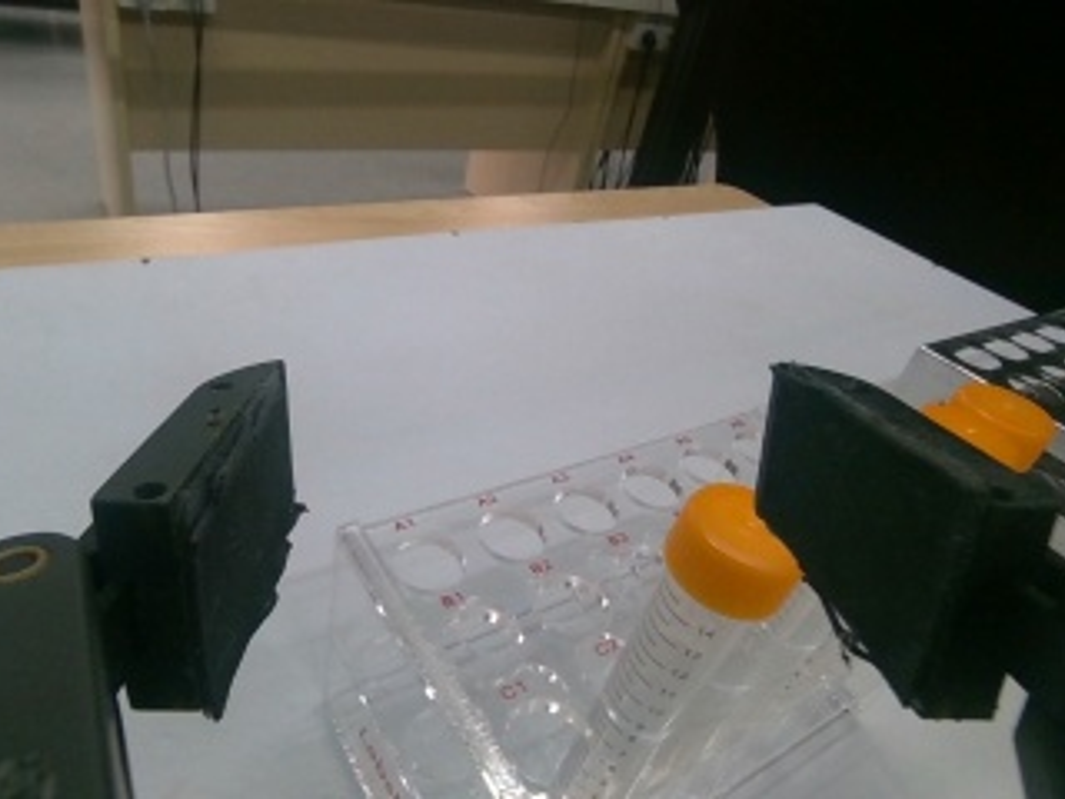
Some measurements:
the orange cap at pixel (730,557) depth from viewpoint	10.6 cm
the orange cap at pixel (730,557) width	1.6 cm
